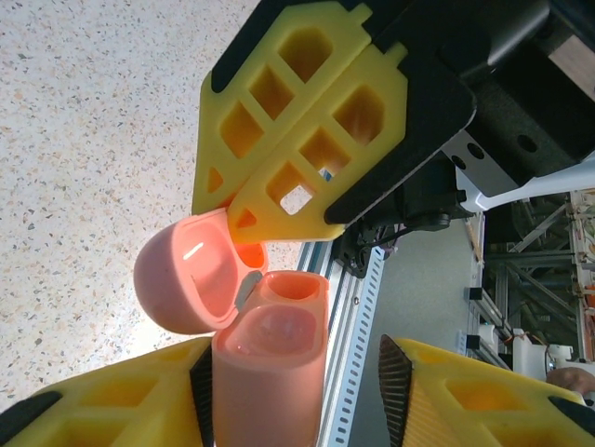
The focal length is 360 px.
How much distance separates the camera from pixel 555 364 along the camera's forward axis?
899mm

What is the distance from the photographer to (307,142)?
83mm

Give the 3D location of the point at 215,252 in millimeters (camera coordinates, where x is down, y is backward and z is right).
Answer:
(7, -82, -19)

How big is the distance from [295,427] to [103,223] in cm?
23.9

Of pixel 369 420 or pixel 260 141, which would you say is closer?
pixel 260 141

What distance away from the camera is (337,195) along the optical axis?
0.267 ft

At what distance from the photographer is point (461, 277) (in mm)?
794

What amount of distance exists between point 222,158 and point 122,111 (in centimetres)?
23.0

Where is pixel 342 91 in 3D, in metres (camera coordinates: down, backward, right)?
(-0.028, -0.078, 0.010)

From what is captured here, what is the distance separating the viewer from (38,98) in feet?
0.77

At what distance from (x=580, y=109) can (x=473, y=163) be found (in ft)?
0.12

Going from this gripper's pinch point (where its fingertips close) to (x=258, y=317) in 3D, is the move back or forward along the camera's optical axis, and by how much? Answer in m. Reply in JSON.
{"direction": "back", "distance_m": 0.018}

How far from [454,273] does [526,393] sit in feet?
2.48

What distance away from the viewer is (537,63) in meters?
0.08

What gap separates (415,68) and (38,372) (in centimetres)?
26.4

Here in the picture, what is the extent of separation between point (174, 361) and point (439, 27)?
0.283 feet

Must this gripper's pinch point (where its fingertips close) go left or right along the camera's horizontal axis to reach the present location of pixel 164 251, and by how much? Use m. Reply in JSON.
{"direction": "left", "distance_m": 0.024}

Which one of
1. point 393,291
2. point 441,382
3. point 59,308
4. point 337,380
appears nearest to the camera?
point 441,382

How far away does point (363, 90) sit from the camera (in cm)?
7.8

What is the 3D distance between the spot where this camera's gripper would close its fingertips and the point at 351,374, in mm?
395

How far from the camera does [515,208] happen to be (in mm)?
3263

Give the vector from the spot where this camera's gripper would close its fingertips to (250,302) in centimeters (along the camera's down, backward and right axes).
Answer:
(-1.7, 1.2, -1.2)

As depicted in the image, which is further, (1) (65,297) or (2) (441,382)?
(1) (65,297)

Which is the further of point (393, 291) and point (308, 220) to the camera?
point (393, 291)

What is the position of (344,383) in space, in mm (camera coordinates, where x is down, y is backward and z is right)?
(194, -437, 57)

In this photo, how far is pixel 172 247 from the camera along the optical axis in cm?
6.3

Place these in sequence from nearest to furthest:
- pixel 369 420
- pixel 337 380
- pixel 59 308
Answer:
pixel 59 308
pixel 337 380
pixel 369 420
